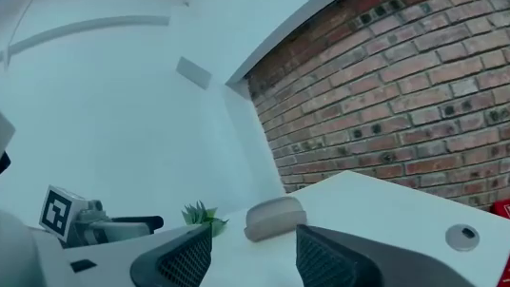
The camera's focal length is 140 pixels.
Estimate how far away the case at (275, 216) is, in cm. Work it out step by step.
Real size: about 15.0 cm
Endpoints: (245, 226), (303, 209)
Size in pixels = sqrt((303 - 245)^2 + (226 - 209)^2) = 60 px
Depth = focal length * real size / size in pixels = 140 * 15.0 / 60 = 35.0 cm
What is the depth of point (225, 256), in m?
0.33
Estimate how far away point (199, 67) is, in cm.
75.6
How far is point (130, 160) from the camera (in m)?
0.61
